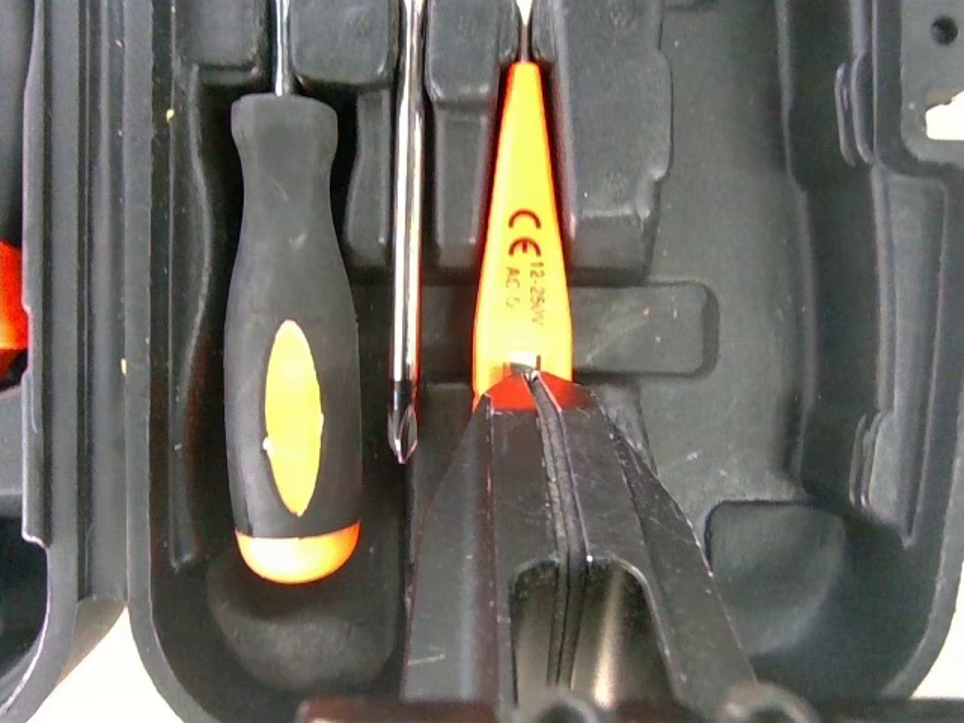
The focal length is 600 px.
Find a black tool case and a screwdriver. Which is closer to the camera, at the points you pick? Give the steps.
Black tool case: at (761, 202), depth ≈ 11.8 cm
Screwdriver: at (292, 392), depth ≈ 9.6 cm
Comparison: 9.6 < 11.8
Closer: screwdriver
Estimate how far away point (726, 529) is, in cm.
11.7
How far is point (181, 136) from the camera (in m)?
0.10
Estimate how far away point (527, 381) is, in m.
0.10
